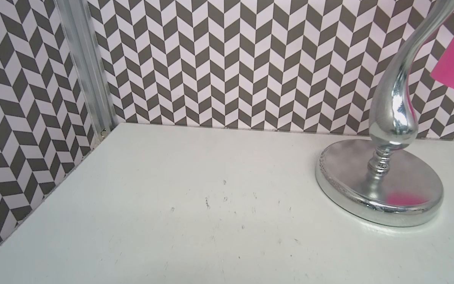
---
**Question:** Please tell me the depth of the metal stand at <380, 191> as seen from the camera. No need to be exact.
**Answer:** roughly 30 centimetres

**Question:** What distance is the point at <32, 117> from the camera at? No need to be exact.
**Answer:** roughly 36 centimetres

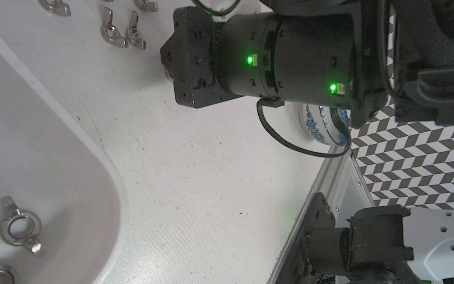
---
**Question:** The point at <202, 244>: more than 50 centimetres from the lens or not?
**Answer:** nope

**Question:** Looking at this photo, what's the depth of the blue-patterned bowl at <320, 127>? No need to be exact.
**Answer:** roughly 41 centimetres

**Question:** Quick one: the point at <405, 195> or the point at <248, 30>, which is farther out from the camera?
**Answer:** the point at <405, 195>

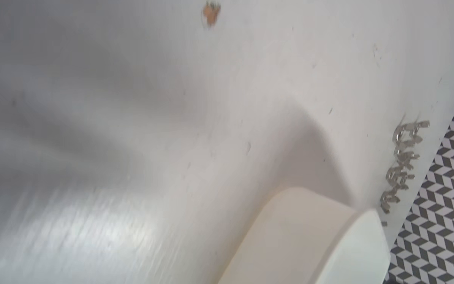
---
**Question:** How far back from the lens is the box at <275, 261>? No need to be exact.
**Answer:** roughly 17 centimetres

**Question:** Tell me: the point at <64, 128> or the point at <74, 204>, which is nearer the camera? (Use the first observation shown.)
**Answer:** the point at <74, 204>

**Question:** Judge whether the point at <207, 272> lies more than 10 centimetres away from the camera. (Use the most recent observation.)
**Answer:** yep

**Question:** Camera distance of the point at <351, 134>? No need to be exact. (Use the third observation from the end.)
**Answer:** roughly 48 centimetres

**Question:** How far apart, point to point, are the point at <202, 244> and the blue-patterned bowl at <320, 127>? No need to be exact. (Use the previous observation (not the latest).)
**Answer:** roughly 25 centimetres

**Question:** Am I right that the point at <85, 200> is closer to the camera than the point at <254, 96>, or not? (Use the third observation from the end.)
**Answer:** yep

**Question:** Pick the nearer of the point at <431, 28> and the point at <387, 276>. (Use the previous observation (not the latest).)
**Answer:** the point at <431, 28>

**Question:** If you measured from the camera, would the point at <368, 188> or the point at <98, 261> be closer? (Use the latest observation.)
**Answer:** the point at <98, 261>

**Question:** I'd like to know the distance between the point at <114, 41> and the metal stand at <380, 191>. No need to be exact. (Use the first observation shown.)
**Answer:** roughly 46 centimetres

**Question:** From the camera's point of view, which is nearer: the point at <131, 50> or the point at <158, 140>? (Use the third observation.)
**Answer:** the point at <131, 50>

